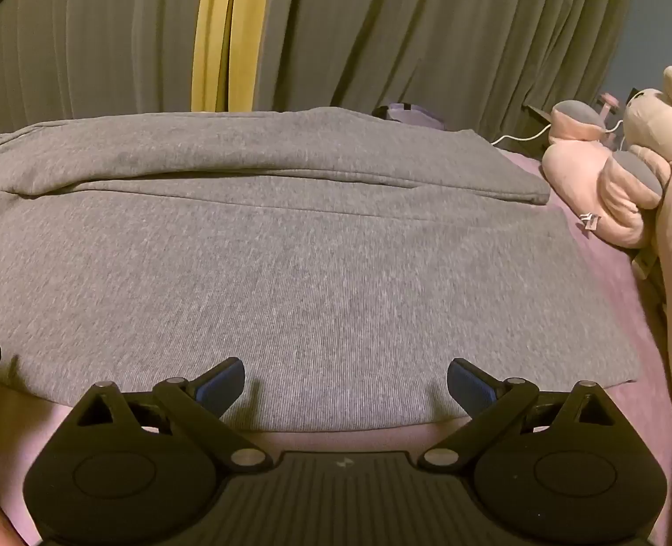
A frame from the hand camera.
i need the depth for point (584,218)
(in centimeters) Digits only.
38.0
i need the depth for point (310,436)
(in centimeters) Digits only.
15.7
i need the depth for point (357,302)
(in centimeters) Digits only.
22.0
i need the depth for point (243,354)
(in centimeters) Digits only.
17.9
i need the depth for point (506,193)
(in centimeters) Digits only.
34.8
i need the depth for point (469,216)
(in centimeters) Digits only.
31.2
